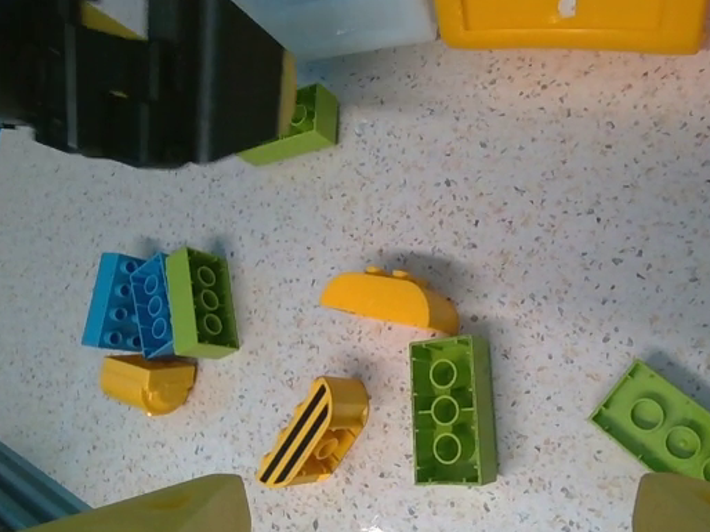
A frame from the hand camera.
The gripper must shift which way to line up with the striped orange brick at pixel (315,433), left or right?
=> Left!
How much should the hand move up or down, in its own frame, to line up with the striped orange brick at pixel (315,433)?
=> Shift 0.097 m down.
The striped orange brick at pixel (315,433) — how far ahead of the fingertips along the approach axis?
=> Estimated 0.132 m.
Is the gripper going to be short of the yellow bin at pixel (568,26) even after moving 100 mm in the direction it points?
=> yes
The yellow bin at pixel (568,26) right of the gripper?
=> yes
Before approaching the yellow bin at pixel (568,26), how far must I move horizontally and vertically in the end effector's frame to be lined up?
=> Move 0.057 m right and 0.075 m up.
